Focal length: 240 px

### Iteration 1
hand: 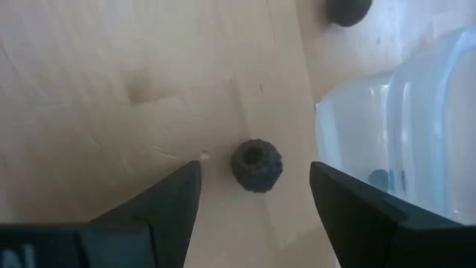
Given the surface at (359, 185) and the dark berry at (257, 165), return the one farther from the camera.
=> the dark berry at (257, 165)
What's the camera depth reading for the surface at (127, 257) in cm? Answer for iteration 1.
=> approximately 4.7 centimeters

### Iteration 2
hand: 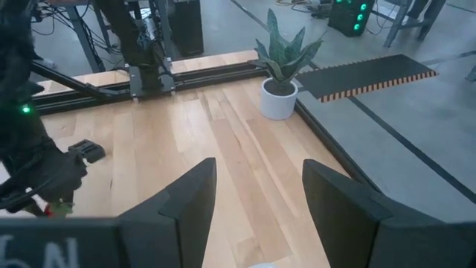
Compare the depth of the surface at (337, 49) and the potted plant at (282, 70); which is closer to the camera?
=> the potted plant at (282, 70)
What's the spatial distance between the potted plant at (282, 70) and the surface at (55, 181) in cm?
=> approximately 47.3 centimeters
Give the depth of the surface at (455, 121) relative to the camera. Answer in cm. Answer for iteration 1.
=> approximately 22.6 centimeters
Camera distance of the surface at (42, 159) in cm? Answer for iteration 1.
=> approximately 8.1 centimeters
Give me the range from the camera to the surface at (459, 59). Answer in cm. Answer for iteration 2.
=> approximately 285.6 centimeters
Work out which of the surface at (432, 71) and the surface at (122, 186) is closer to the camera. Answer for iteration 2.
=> the surface at (122, 186)
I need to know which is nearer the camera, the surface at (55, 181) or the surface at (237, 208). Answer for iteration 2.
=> the surface at (55, 181)
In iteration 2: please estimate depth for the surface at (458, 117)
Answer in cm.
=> approximately 208.1 centimeters
